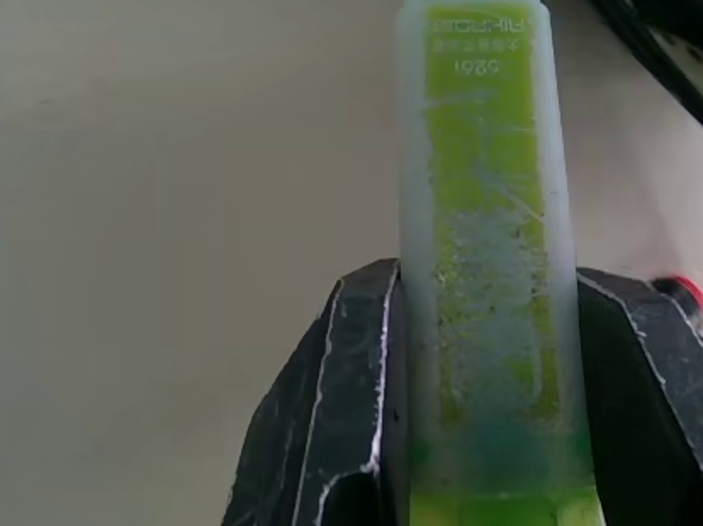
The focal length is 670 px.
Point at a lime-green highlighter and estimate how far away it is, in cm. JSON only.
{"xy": [503, 516], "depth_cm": 7.8}
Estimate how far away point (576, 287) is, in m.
0.088
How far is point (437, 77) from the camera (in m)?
0.098
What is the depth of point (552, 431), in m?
0.080
